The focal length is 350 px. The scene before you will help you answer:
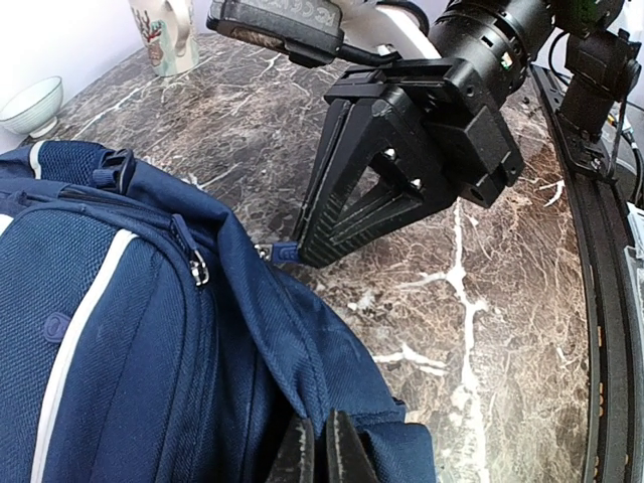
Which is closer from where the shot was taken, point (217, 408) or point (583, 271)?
point (217, 408)

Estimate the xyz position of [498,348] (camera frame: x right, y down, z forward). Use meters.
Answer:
(0.117, 0.067, 0.190)

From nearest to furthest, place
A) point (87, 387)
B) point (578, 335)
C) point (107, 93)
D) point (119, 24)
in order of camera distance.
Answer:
point (87, 387), point (578, 335), point (107, 93), point (119, 24)

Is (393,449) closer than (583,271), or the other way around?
(393,449)

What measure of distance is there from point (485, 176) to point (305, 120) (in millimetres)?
247

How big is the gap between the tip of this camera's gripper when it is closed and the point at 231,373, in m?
0.041

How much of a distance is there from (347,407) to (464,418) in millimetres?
101

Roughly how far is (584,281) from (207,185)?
324 mm

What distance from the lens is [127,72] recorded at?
1.563 ft

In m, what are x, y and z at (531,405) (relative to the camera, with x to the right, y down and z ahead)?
(0.133, 0.099, 0.165)

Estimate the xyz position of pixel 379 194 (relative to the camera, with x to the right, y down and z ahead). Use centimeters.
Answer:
(3.4, -2.5, 17.5)

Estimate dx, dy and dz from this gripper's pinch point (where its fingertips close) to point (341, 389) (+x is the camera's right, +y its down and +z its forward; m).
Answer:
(0.008, -0.001, 0.024)

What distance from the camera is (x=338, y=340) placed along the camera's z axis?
5.31 inches

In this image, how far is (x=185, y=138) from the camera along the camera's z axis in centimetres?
33.4

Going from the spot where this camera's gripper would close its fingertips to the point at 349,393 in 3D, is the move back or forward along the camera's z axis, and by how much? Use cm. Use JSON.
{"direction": "forward", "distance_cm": 2.5}

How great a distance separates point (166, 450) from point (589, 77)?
46.4 cm

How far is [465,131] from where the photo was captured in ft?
0.381

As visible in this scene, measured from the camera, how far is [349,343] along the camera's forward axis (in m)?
0.139

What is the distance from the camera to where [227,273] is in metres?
0.125

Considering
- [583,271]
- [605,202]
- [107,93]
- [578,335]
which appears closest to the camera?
[578,335]

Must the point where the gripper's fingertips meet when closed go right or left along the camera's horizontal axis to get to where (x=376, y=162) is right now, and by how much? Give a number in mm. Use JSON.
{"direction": "right", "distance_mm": 27}

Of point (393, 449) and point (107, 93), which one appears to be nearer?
point (393, 449)

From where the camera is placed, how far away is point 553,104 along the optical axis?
1.204 feet

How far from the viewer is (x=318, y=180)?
16.0 centimetres

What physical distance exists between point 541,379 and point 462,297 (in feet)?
0.259

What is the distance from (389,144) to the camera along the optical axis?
13.8 centimetres

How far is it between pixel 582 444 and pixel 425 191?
0.189 metres
